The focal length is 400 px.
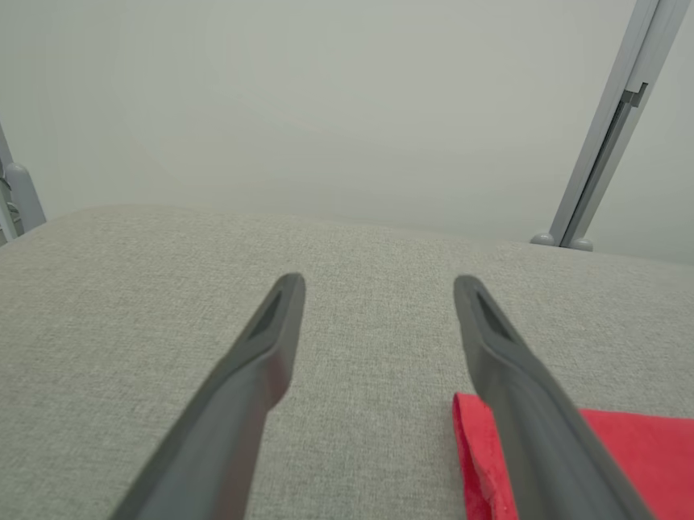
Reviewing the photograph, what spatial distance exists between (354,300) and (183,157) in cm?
54.4

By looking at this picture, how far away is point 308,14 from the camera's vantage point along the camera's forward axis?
54.8 centimetres

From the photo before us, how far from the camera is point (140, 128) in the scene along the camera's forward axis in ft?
2.241

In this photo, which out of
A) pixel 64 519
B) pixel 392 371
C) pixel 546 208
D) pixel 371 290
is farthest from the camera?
pixel 546 208

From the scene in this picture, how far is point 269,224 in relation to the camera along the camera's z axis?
394 millimetres

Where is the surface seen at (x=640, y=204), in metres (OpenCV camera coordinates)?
(0.491, -0.094, 0.604)

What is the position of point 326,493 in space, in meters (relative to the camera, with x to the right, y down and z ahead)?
(-0.009, 0.101, 0.170)

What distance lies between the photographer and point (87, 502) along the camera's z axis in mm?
167

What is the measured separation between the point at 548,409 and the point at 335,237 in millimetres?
312

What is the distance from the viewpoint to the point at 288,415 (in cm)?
20.0

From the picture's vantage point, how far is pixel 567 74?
20.74 inches

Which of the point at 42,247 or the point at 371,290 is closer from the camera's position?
the point at 371,290

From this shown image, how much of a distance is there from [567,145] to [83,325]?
63.7cm

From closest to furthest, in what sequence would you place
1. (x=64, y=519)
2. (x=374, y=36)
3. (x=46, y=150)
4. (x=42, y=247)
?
(x=64, y=519) < (x=42, y=247) < (x=374, y=36) < (x=46, y=150)

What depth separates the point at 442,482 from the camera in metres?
0.172

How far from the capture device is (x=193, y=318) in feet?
0.856

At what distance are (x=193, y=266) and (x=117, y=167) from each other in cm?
53.5

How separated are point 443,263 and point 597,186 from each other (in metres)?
0.444

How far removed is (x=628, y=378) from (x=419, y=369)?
13.1 centimetres

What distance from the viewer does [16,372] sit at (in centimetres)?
22.3

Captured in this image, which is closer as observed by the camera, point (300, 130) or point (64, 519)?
point (64, 519)

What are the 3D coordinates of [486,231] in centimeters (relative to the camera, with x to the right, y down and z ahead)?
(24.7, -5.0, 67.5)
